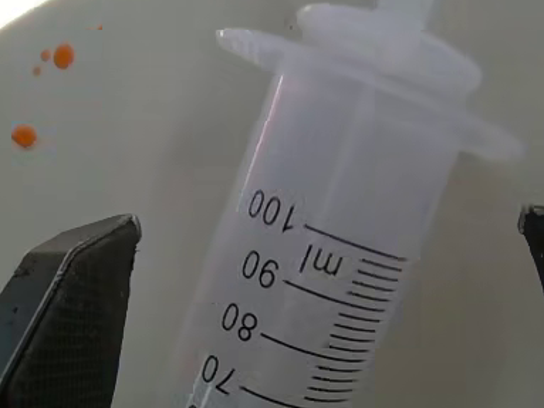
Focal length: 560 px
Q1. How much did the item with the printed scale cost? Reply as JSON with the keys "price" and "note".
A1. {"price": null, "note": "The photo doesn't show what it cost, so I can't tell."}

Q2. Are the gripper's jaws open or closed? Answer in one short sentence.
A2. The gripper's jaws are open, with a wide gap between them.

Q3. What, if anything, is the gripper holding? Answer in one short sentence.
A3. The gripper doesn't appear to be holding anything.

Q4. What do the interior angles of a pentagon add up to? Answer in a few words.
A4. 540 degrees

Q5. Estimate the distance from the camera to the point at 426,201. Measure in millimeters. Just the number.
A5. 101

